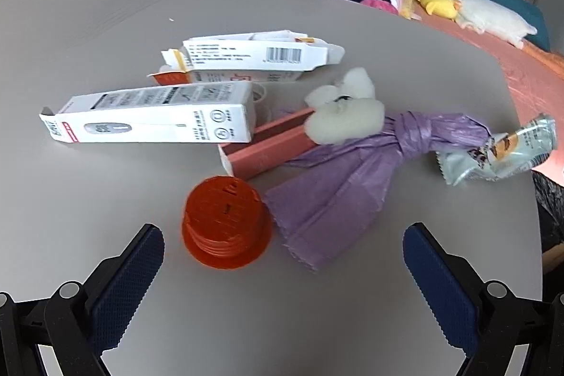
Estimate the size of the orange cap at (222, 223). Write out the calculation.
Actual size ≈ 4.4 cm
Edges: (200, 182), (246, 265)
Size in the image = √((246 − 200)² + (265 − 182)²) = 95 px
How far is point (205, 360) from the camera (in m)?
0.108
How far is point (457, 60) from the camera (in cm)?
31.5
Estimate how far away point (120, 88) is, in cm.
22.6
